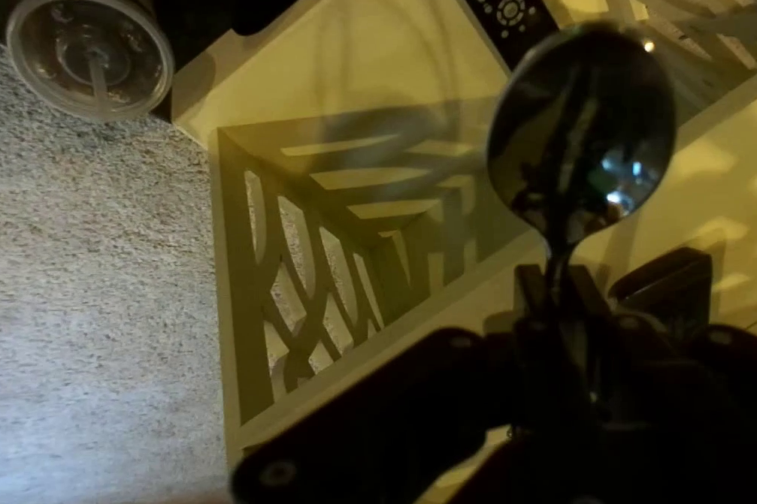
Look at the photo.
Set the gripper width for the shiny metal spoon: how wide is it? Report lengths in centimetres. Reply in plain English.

roughly 4.7 cm

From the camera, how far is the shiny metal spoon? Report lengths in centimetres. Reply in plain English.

It's about 12.9 cm away.

